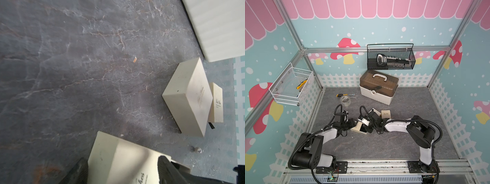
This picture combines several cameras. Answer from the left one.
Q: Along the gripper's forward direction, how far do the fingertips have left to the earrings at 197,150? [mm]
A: 109
